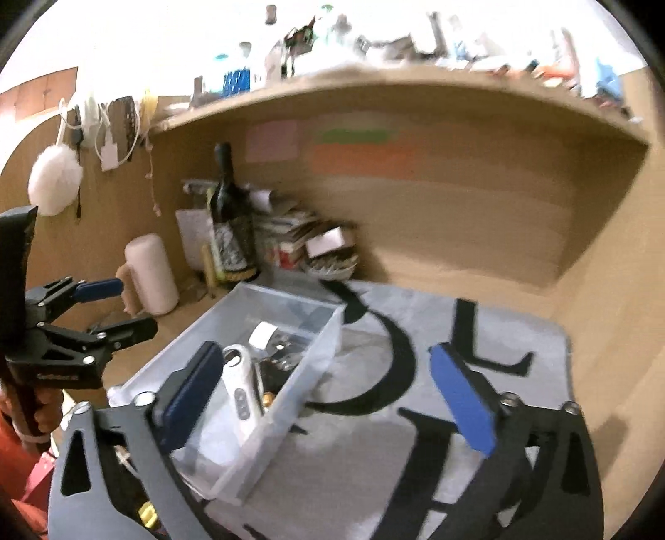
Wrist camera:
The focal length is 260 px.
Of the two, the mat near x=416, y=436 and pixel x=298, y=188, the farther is pixel x=298, y=188.
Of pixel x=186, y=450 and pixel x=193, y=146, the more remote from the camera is pixel x=193, y=146.
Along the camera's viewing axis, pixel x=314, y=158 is 48.4 centimeters out.
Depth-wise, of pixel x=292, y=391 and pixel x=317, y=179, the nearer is pixel x=292, y=391.
